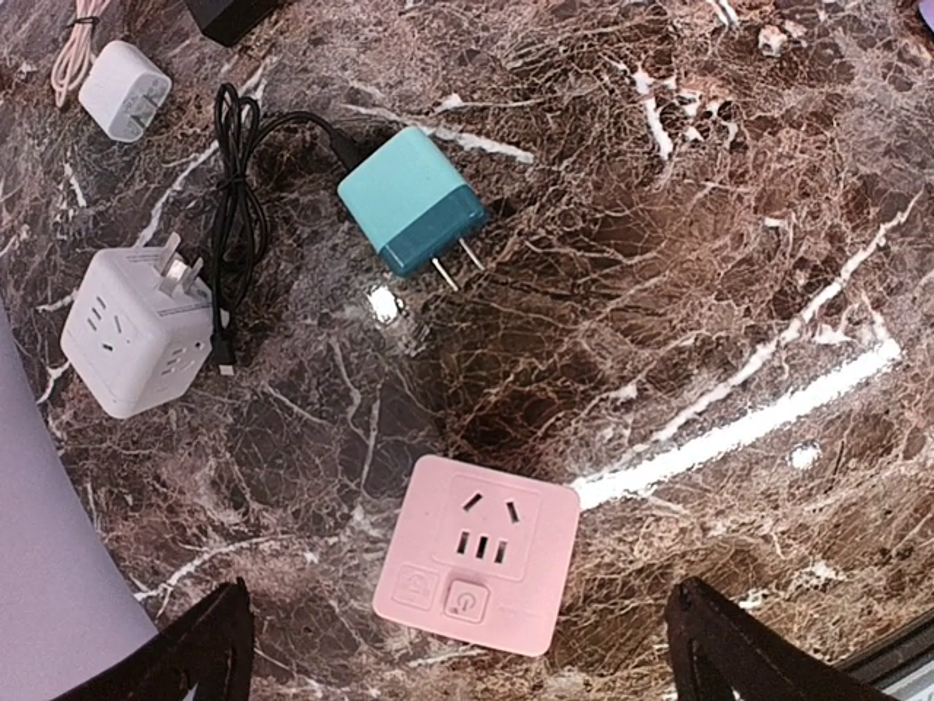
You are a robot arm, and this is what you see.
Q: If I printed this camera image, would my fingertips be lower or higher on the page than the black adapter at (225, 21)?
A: lower
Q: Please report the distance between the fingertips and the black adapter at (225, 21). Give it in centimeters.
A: roughly 25.1 centimeters
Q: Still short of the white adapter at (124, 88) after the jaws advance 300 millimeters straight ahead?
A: no
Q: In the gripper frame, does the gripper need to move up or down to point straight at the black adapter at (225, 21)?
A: up
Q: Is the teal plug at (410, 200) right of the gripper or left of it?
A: left
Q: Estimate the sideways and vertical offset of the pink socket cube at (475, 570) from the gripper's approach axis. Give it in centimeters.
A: 0.4 centimeters right, 3.8 centimeters down
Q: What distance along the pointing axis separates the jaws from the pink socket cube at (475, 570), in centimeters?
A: roughly 4.7 centimeters
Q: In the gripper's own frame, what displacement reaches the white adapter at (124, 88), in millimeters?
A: 169 millimeters left, 131 millimeters up, 162 millimeters forward
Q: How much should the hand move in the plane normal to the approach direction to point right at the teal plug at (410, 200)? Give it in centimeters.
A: 1.9 centimeters left, 6.6 centimeters up
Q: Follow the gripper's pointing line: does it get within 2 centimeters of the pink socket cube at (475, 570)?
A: no
